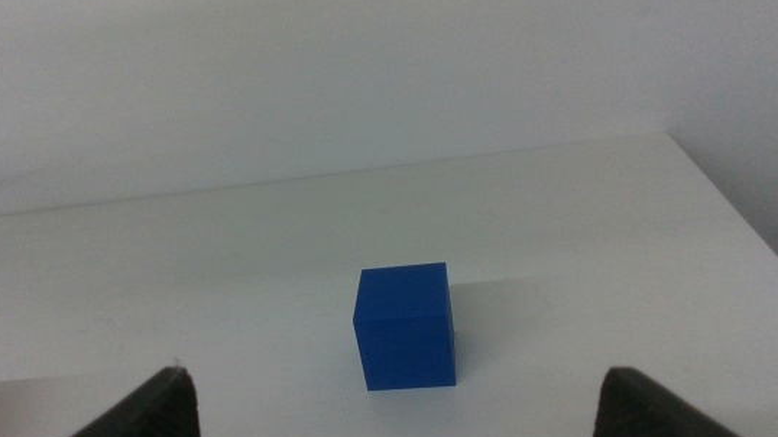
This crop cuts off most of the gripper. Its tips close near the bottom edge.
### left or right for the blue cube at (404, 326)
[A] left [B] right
[B] right

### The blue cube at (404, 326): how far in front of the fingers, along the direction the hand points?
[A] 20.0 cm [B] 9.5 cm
[A] 20.0 cm

